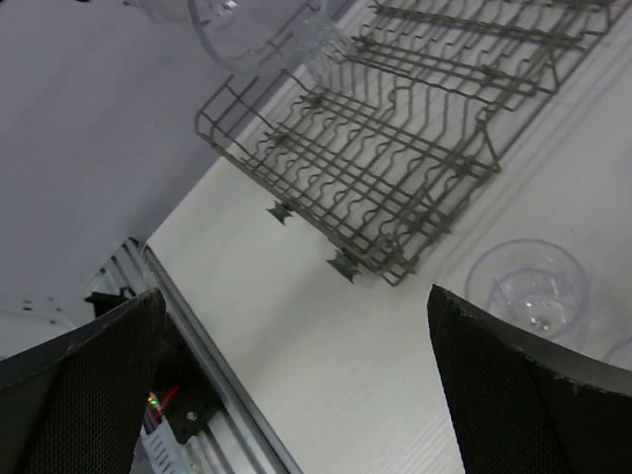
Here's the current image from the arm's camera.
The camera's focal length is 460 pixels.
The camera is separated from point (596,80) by 485 mm.
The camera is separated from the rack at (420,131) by 573 mm.
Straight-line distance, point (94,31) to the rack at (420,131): 478 mm.
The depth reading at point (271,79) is 805 mm.
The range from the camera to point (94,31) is 630 mm.
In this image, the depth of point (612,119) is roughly 456 mm.
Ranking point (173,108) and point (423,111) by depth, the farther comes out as point (173,108).
